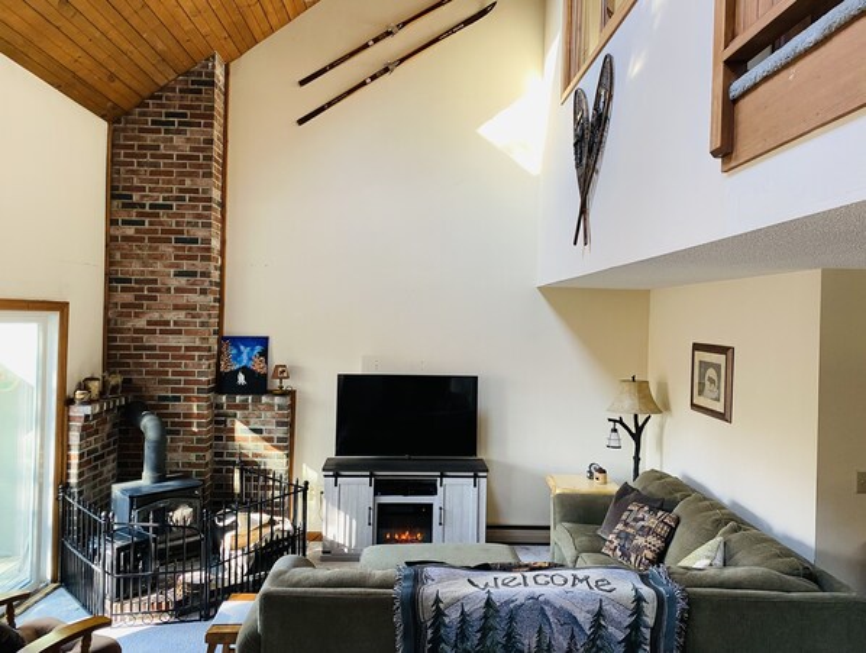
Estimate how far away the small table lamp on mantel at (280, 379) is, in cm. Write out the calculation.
Edge pixels: (280, 364), (280, 394)
True span ~ 25.6 cm
Span in pixels = 394 - 364 = 30 px
Focal length ~ 580 px
Depth = focal length * true span / span in pixels = 580 * 25.6 / 30 = 494.9 cm
